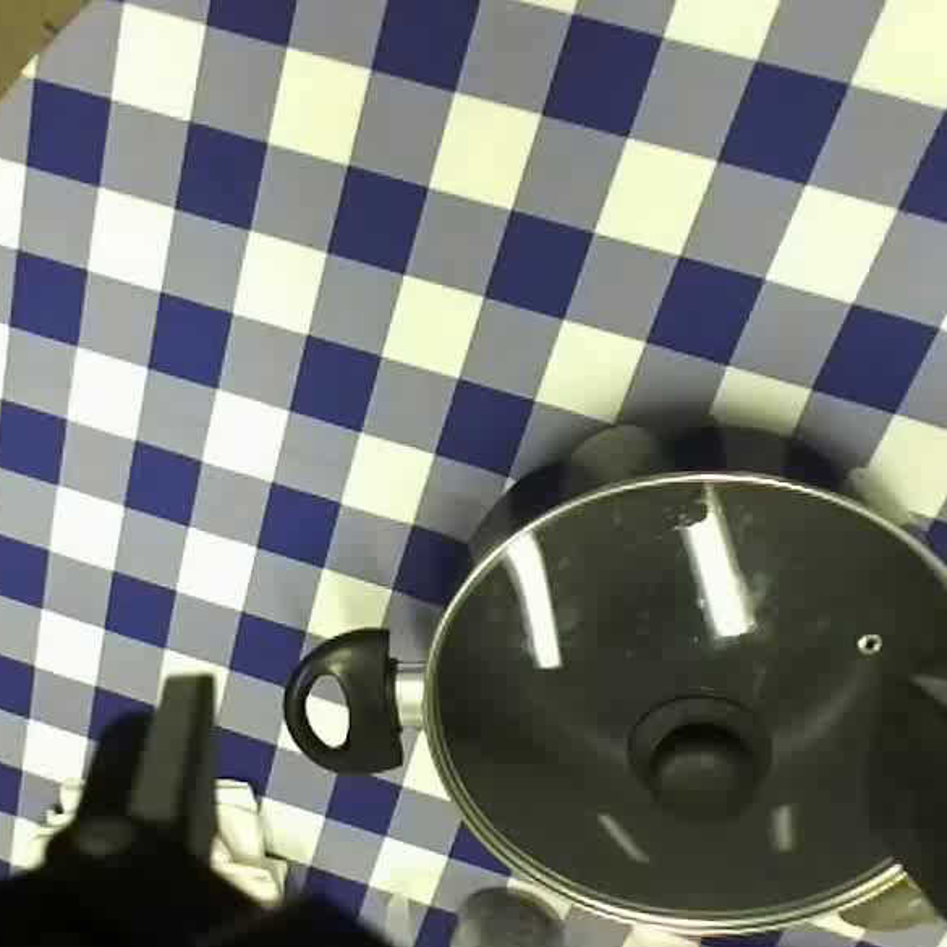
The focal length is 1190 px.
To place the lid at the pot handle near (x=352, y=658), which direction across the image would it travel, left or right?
left
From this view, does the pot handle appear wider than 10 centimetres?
no
